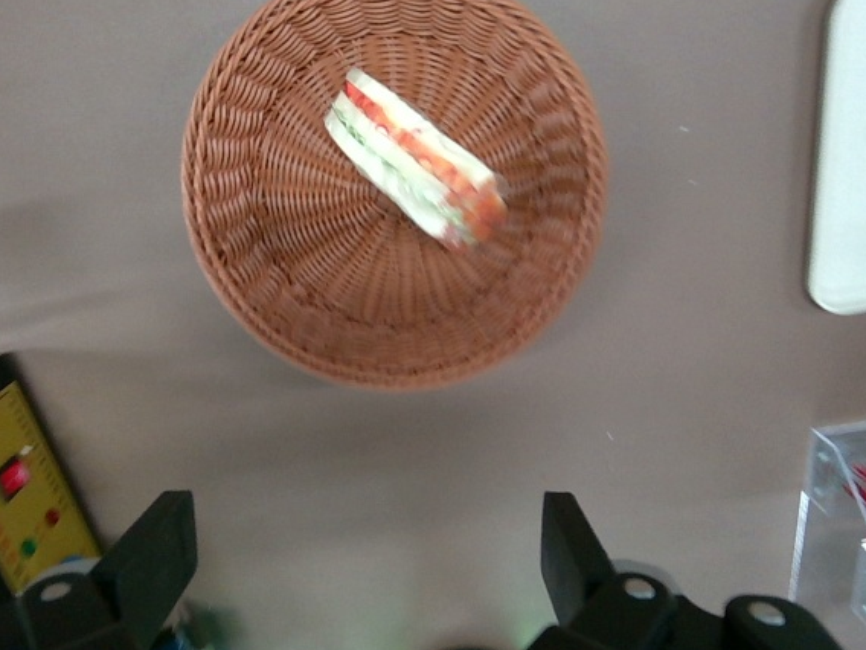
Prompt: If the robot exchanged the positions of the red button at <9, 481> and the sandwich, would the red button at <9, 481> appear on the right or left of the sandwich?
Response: right

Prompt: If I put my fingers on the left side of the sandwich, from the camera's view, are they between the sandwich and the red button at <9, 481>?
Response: yes

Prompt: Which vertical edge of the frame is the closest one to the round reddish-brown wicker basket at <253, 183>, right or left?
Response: left

